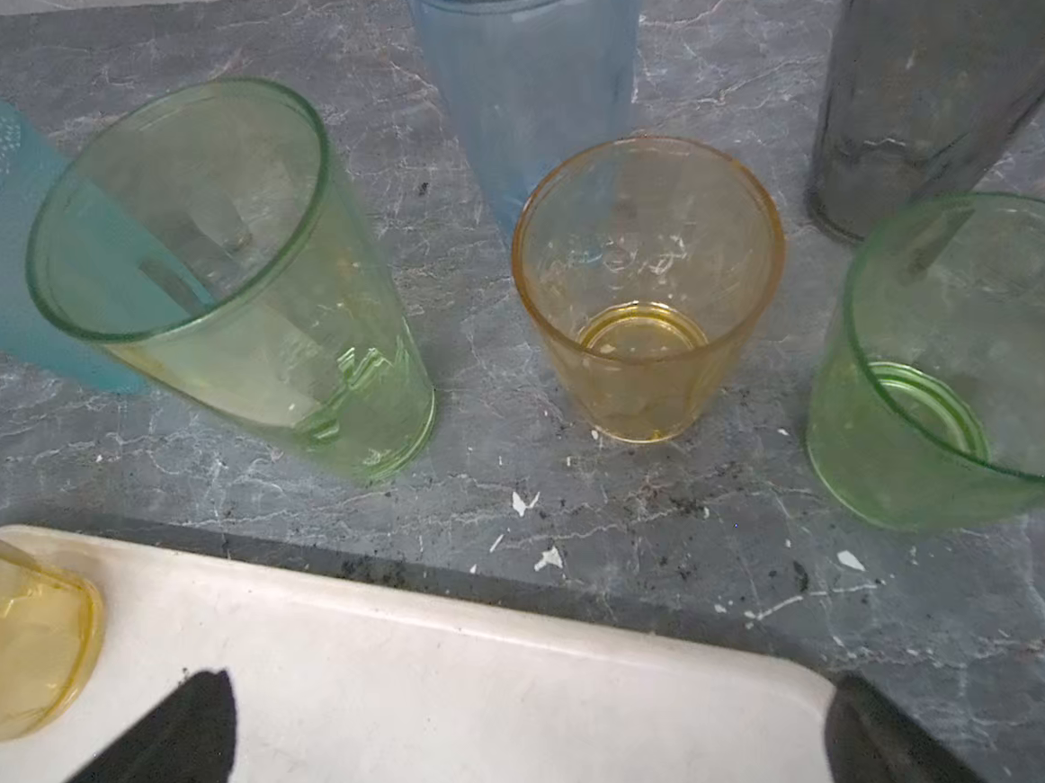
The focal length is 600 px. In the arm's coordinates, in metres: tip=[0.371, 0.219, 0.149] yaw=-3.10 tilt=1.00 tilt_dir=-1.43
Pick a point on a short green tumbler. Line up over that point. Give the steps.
Short green tumbler: pixel (947, 409)
Spot straight below the gripper: (594, 721)
Error right in the picture: about 0.143 m
Error up in the picture: about 0.101 m
Picture right, in the arm's axes = (cos(yaw), sin(yaw)) = (cos(-3.10), sin(-3.10)) = (-0.999, -0.042)
Picture up, in the arm's axes = (-sin(yaw), cos(yaw)) = (0.042, -0.999)
Move = error right * picture right + error up * picture up = 0.143 * (-0.999, -0.042) + 0.101 * (0.042, -0.999) = (-0.139, -0.107) m
New position = tip + move = (0.371, 0.219) + (-0.139, -0.107) = (0.232, 0.112) m
Distance to move = sqrt((-0.139)^2 + (-0.107)^2) = 0.175 m
Lined up to begin with (within 0.02 m)? 0.175 >= 0.02, so no
